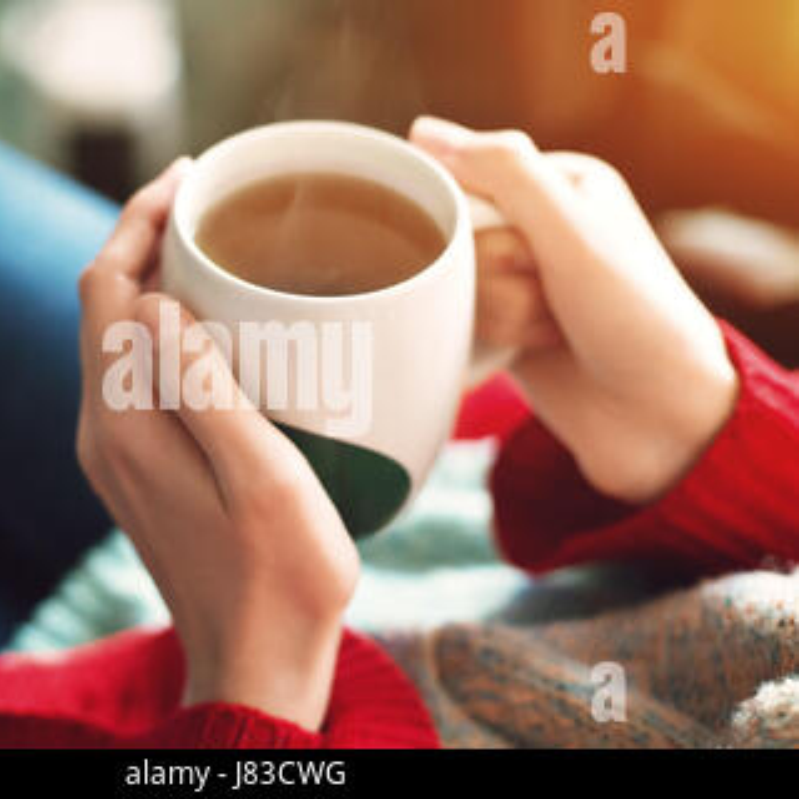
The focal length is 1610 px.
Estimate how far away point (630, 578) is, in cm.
60.3
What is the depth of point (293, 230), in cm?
50.7
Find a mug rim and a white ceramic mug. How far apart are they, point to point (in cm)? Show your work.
Mug rim: pixel (315, 131), depth ≈ 49.4 cm
White ceramic mug: pixel (388, 313), depth ≈ 44.9 cm
Offset across the image ≈ 6.1 cm
Depth offset = 49.4 - 44.9 = 4.5 cm
Straight-line distance = √(offset across the image² + depth offset²) = √(6.1² + 4.5²) = 7.6 cm
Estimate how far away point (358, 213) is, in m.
0.502
